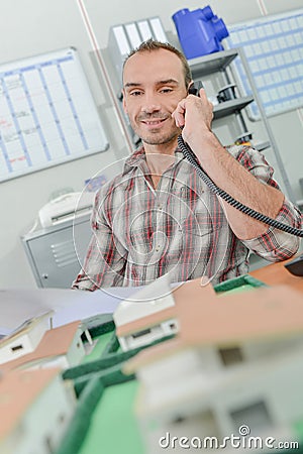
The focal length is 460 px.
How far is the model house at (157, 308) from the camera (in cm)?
63.7
